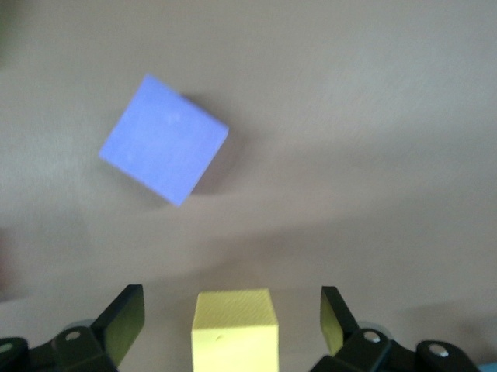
| 3D dist the yellow block at <234, 329> to the purple block at <164, 140> | 13.8 centimeters. |
| the yellow block at <234, 329> camera depth | 21.1 centimeters. |
